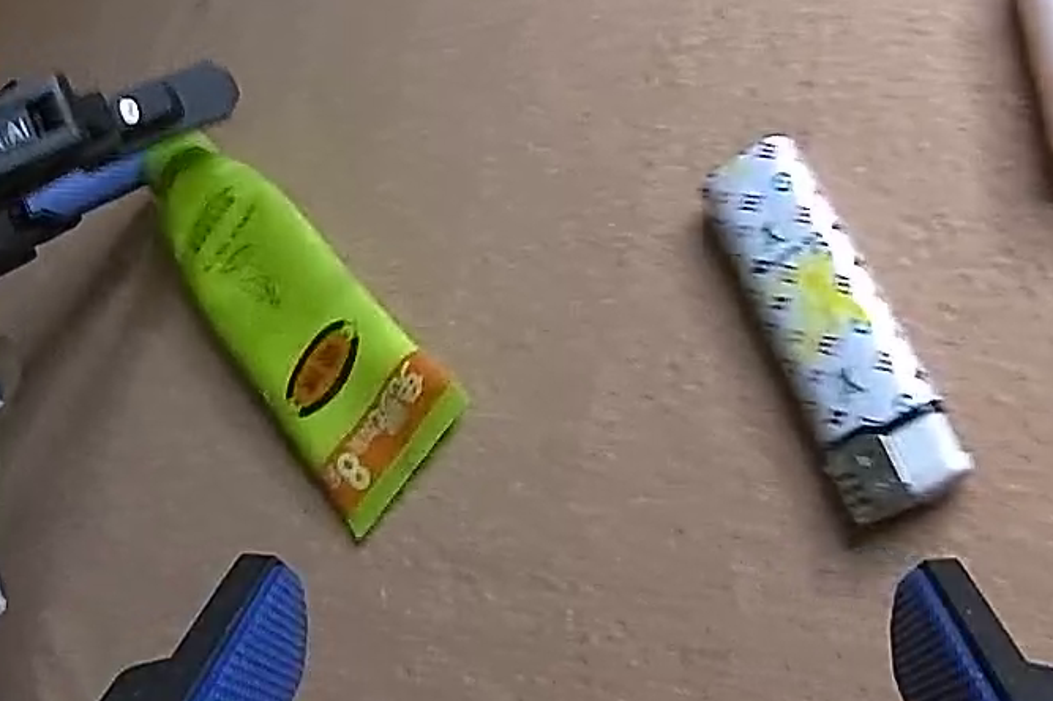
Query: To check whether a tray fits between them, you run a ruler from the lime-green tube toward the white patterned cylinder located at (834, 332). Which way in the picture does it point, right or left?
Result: right
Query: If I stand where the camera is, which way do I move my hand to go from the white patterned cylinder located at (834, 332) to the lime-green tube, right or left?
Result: left
